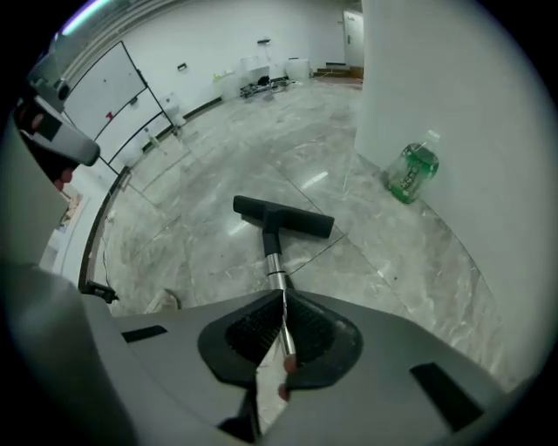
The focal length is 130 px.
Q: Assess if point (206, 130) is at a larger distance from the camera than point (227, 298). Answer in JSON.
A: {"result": true}
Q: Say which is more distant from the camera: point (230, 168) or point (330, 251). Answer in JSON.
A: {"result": "point (230, 168)"}
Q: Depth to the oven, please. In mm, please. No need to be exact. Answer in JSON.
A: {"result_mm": null}
